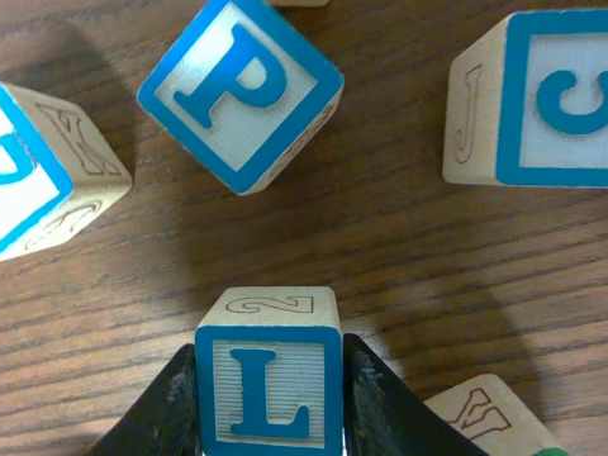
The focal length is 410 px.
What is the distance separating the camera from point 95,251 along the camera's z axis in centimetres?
11.2

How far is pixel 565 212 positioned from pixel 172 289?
0.340 ft

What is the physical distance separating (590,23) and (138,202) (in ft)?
0.342

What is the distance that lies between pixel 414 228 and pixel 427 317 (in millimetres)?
24

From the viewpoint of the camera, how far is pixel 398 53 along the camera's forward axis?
105mm

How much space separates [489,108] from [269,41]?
4.3 cm

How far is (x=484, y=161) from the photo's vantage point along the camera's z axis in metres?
0.082

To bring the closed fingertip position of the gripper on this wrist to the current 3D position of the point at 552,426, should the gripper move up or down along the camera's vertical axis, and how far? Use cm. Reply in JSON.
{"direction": "down", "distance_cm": 1.8}

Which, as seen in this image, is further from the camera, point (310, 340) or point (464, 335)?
point (464, 335)

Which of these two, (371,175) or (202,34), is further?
(371,175)

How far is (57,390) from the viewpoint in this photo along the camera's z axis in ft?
0.384

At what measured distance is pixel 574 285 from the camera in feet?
0.363

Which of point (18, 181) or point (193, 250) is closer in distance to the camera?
point (18, 181)

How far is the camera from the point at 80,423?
11.8cm

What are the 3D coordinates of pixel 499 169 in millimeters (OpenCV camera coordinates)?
(35, -11, 77)

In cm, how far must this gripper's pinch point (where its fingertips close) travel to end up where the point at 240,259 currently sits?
3.2

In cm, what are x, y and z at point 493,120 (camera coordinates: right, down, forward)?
(3.4, -1.9, 7.8)

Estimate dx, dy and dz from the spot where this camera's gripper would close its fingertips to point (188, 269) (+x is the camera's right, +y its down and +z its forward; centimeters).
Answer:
(-2.2, -2.3, 1.8)

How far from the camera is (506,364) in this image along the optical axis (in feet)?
0.371

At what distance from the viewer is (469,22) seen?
4.08 inches

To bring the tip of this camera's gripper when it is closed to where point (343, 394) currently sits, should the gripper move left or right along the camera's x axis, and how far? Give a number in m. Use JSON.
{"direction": "right", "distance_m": 0.019}

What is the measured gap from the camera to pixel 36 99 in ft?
0.280

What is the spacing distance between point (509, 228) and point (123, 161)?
0.103 metres

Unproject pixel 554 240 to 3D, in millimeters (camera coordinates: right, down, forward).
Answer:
(62, 3, 109)

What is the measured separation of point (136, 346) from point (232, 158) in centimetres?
7.0
